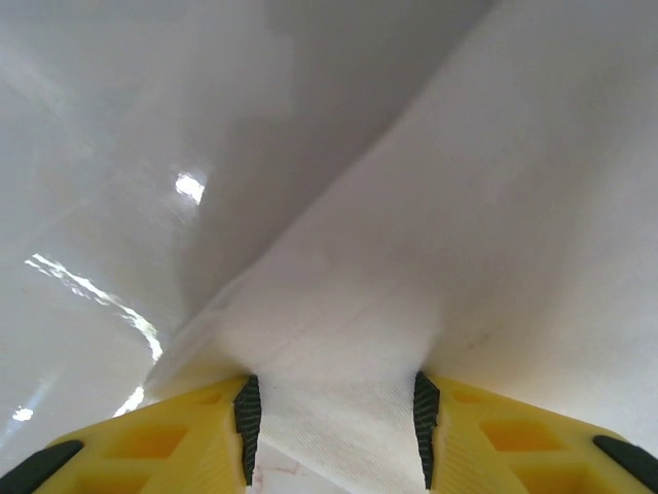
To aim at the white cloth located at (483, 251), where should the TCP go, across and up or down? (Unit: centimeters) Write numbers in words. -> three centimetres to the right; four centimetres up
